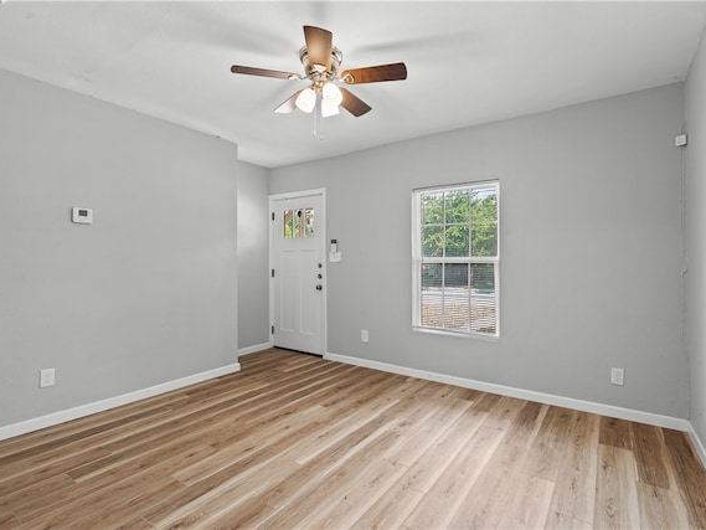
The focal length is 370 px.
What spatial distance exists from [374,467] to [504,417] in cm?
130

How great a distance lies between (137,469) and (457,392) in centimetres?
264

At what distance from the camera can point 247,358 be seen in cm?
490

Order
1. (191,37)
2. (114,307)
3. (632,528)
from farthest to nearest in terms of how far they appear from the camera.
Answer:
(114,307), (191,37), (632,528)

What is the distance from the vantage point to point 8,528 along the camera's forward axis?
5.85ft

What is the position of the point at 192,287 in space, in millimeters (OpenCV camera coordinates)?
(-1650, 232, 3894)

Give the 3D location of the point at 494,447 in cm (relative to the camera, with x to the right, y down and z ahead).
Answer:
(96, 123, 251)

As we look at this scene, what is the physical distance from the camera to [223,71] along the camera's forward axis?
2.68 meters

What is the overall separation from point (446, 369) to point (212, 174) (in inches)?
128

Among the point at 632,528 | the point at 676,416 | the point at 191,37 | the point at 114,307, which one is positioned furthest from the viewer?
the point at 114,307

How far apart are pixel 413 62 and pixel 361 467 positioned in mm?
2651

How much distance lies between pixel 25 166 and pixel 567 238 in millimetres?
4308

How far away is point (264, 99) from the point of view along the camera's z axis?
3124 mm

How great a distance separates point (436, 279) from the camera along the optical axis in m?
3.99

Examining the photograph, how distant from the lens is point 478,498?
1.97 metres

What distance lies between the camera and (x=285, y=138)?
4.08 meters

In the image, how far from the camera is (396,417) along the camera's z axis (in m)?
3.01

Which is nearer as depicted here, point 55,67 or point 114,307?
point 55,67

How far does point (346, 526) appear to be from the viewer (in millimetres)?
1759

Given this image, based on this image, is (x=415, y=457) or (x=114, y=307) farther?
(x=114, y=307)

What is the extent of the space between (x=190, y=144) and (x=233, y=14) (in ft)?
6.81

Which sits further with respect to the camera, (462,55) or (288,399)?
(288,399)

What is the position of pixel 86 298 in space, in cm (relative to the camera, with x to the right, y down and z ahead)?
(-219, 28, 311)
